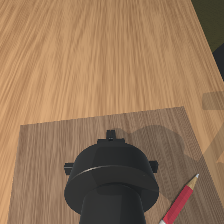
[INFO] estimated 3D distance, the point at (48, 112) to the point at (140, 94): 163mm.
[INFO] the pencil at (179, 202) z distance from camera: 141mm.
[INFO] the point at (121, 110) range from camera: 189mm.
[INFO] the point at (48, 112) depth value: 179mm.
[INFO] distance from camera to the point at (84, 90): 197mm.
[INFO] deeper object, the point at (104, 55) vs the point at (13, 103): The point at (104, 55).
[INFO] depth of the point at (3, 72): 198mm.
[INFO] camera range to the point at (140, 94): 202mm.
